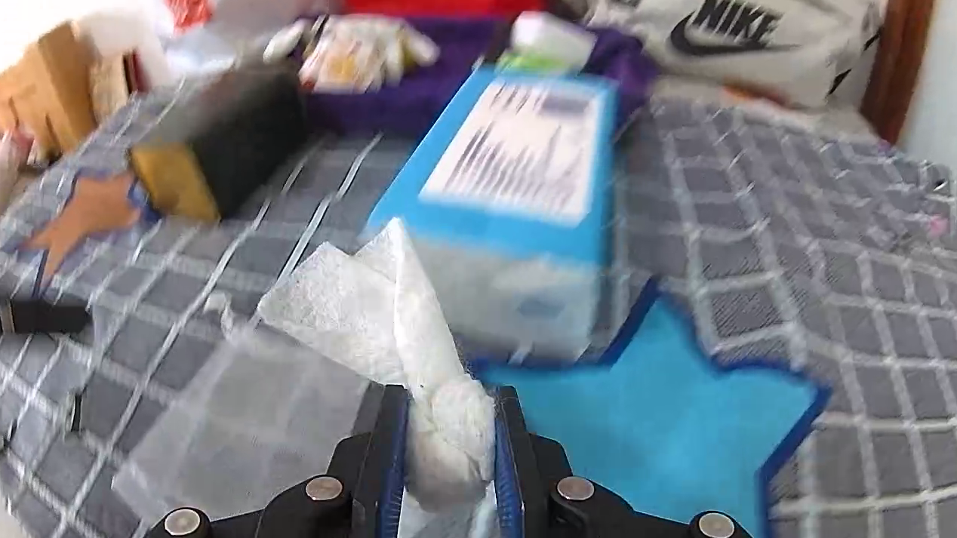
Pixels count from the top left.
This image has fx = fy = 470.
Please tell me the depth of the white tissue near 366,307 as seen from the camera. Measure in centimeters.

Approximately 14 centimeters.

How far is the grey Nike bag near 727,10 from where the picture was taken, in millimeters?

Approximately 331 millimeters.

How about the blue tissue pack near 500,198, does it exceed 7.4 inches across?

No.

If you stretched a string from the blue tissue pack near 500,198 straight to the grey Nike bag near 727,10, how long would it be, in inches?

Approximately 15 inches.

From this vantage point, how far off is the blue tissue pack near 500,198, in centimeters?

Approximately 18 centimeters.

